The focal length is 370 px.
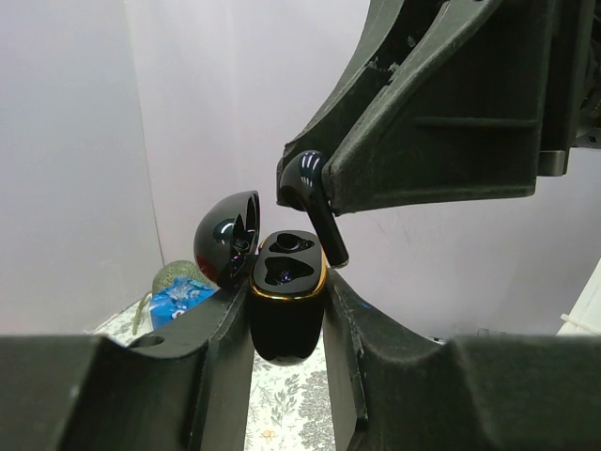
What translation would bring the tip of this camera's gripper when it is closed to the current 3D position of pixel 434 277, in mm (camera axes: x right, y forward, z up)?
(272, 555, -75)

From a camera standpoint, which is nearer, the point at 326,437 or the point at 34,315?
the point at 326,437

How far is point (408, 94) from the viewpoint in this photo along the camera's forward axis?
10.1 cm

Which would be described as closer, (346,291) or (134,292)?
(346,291)

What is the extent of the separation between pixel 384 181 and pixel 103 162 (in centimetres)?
78.2

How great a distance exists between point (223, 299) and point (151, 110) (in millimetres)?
807

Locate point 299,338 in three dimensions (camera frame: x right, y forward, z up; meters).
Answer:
(0.002, 0.115, -0.034)

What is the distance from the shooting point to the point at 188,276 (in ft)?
2.274

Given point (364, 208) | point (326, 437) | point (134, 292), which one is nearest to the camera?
point (326, 437)

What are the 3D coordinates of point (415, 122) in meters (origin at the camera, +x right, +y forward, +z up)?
(0.035, 0.105, 0.031)

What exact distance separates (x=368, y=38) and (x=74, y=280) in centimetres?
76.4

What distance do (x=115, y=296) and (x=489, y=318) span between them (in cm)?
78.2

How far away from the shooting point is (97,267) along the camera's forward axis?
76.8 centimetres

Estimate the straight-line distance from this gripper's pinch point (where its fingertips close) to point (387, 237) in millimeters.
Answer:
589

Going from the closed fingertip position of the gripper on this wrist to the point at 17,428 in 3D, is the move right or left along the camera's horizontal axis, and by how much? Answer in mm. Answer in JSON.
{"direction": "left", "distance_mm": 21}

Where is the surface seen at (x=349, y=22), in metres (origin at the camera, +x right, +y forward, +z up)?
(0.093, 0.601, 0.340)

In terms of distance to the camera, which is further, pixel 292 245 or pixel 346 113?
pixel 292 245

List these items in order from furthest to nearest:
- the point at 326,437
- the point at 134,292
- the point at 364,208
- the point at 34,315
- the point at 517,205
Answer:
the point at 134,292, the point at 34,315, the point at 517,205, the point at 364,208, the point at 326,437

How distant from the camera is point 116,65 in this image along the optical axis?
0.750 meters

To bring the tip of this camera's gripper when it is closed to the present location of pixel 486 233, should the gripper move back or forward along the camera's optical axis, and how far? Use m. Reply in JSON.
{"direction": "forward", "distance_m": 0.494}

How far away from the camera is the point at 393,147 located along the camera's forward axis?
10.2cm

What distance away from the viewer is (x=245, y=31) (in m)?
0.669

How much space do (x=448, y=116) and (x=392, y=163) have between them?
0.091ft

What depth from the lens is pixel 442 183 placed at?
11.5cm

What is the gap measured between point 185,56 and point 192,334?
0.771 metres

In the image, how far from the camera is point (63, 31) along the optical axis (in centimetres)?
64.3

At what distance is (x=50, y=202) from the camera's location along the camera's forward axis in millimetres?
660
